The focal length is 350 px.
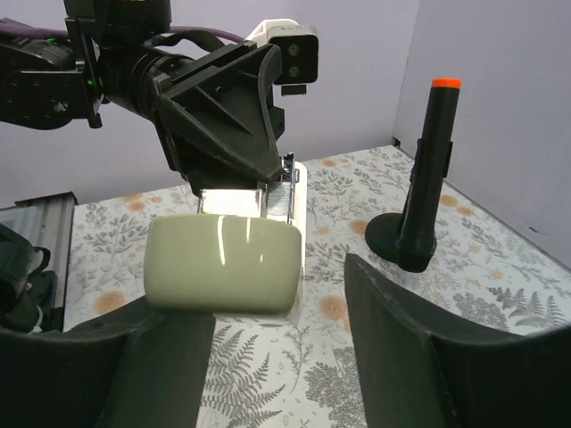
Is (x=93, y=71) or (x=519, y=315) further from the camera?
(x=519, y=315)

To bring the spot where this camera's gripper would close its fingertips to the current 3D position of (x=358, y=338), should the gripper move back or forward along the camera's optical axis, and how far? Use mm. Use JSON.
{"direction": "back", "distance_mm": 28}

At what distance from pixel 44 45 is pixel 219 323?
0.340 m

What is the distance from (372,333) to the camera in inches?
4.00

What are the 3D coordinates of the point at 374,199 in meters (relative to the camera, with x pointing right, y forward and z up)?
(0.171, 0.677, 0.036)

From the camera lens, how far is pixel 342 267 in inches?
20.97

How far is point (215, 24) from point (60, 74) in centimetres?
42.0

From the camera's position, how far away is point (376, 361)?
9.7 centimetres

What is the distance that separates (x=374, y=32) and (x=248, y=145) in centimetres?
65.9

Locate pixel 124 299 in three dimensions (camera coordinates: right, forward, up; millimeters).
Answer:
(-221, 477, -111)

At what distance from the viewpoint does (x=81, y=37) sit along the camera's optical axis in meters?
0.248

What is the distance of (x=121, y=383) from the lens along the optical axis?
61mm

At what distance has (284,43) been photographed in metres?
0.265

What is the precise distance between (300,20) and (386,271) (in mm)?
482

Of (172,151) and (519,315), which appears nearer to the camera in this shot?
(172,151)

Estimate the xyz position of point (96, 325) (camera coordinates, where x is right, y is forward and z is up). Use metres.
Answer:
(-0.041, 0.075, -0.023)

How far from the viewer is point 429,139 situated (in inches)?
16.42

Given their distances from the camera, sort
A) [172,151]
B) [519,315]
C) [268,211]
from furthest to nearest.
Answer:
[519,315], [172,151], [268,211]

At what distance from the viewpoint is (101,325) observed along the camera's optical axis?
75 mm

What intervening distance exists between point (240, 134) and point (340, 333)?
1.055 ft

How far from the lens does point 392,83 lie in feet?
2.669

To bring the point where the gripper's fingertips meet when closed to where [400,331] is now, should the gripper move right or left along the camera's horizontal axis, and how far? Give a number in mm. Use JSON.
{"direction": "right", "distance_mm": 27}

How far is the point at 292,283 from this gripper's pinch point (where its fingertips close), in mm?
88

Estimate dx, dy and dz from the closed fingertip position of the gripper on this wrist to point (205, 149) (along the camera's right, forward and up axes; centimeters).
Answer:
(-4.5, 5.2, 5.8)

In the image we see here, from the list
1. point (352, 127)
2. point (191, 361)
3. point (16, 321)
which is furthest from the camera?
point (352, 127)

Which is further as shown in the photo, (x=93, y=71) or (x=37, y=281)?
(x=37, y=281)

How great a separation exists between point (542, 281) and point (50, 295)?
703mm
